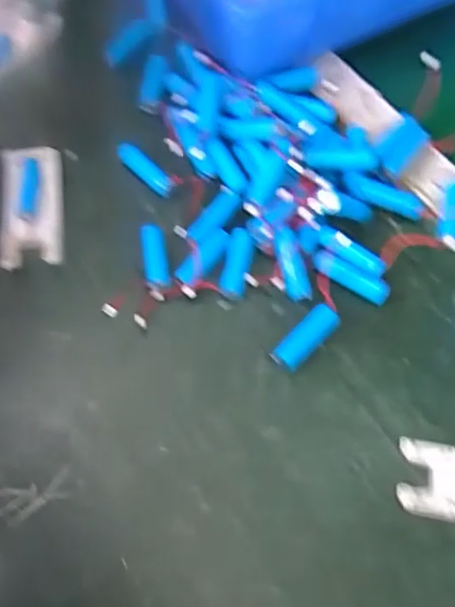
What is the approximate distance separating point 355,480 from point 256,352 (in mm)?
104

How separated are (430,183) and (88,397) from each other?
0.298 m

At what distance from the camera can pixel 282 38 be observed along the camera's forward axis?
0.499m

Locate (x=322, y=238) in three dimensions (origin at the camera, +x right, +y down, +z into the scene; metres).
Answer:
(0.064, -0.041, 0.400)

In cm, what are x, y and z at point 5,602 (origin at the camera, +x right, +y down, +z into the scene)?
(-12.8, 17.3, 27.2)

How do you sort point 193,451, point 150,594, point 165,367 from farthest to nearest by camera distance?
1. point 165,367
2. point 193,451
3. point 150,594

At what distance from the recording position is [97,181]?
438 mm

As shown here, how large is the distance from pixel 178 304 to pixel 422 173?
21.1 cm

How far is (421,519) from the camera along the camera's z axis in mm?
315

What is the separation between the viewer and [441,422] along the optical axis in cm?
34.8

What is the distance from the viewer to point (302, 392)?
0.354 m

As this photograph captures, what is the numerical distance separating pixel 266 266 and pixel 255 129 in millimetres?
106

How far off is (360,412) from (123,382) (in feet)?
0.518

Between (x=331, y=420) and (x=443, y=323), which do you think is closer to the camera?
(x=331, y=420)

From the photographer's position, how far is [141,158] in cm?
43.6

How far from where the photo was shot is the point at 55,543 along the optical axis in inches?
11.57

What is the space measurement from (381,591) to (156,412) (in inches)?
6.87

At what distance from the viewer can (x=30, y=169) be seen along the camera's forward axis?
430 mm

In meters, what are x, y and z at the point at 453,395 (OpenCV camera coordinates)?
(0.145, 0.063, 0.358)

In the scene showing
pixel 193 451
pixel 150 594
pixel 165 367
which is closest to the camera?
pixel 150 594

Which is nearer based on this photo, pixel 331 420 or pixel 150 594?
pixel 150 594

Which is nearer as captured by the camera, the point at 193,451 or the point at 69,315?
the point at 193,451

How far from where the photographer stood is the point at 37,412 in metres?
0.343
